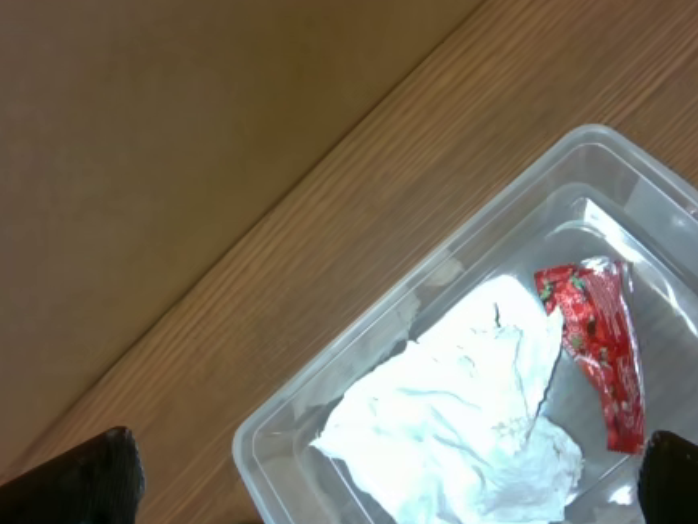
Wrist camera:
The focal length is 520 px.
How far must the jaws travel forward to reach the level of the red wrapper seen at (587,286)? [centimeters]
25.9 centimeters in the pointing direction.
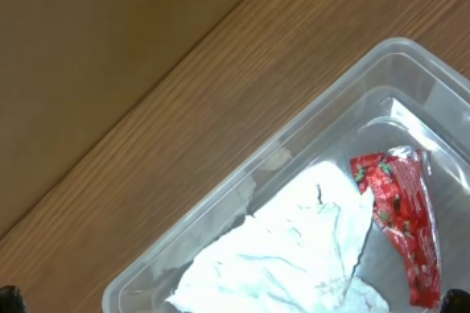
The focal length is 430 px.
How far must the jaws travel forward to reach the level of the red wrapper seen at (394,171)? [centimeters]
25.9 centimeters in the pointing direction.
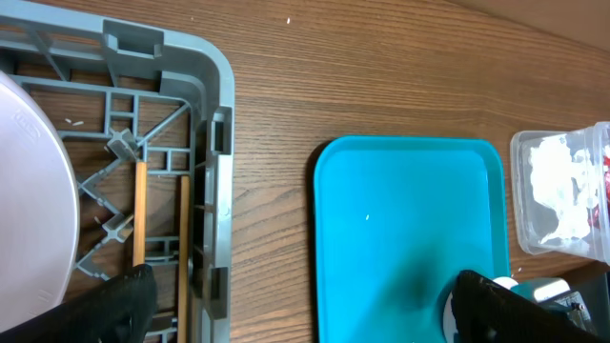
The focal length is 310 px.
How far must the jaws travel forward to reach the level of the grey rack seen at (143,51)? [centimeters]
13.1 centimeters in the pointing direction.
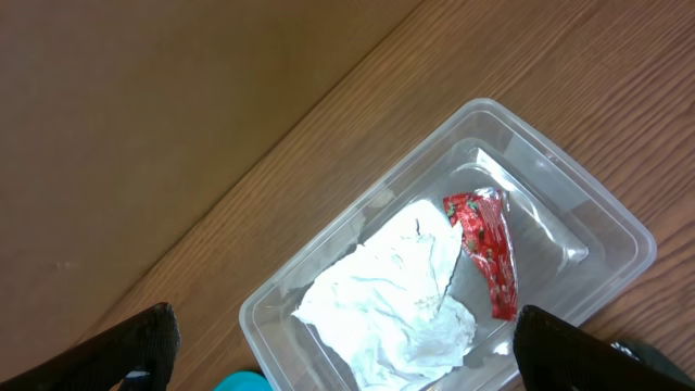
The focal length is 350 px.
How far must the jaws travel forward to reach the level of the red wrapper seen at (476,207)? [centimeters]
25.9 centimeters in the pointing direction.
